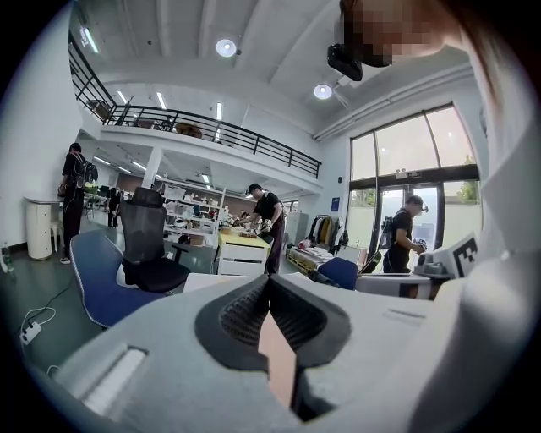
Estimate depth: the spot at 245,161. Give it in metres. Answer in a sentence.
From the lens, the spot at 245,161 is about 3.391 m away.

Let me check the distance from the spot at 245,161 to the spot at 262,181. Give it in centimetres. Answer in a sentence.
The actual distance between the spot at 245,161 and the spot at 262,181 is close to 142.1 cm.

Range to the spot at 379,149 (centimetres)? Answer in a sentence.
The spot at 379,149 appears at a camera distance of 291.2 cm.

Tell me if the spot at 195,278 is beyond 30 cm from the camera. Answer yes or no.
Yes

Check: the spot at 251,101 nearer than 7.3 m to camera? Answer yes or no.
Yes

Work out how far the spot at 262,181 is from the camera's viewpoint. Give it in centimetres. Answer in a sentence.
The spot at 262,181 appears at a camera distance of 473.1 cm.

